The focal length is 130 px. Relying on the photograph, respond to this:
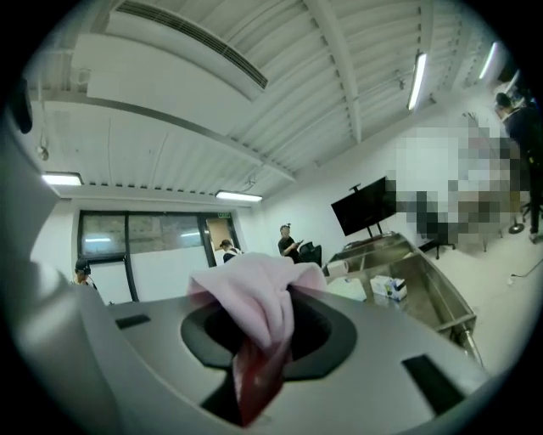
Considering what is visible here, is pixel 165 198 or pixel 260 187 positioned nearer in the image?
pixel 165 198

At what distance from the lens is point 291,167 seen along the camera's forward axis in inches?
118.52

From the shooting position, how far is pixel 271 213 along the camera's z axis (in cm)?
382.8

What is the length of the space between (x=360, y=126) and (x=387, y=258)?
2573 millimetres

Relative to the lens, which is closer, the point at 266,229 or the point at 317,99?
the point at 317,99

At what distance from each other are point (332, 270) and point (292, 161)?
2.685m

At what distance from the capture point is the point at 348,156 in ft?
8.433

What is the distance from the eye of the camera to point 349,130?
216.1cm

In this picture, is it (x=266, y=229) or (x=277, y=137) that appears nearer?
(x=277, y=137)

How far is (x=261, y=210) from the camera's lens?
4.035 metres

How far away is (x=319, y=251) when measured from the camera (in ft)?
6.354

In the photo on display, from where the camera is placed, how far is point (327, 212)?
2.889 m

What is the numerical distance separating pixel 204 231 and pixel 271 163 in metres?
2.260

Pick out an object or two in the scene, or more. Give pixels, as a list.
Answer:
- garment (254,293)

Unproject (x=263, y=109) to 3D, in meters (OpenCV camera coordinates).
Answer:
(-0.095, -1.386, 1.380)

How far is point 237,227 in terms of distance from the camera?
3540 millimetres

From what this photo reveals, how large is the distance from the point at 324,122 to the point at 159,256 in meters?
4.043

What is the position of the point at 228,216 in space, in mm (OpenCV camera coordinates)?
(-1243, 8, 3673)
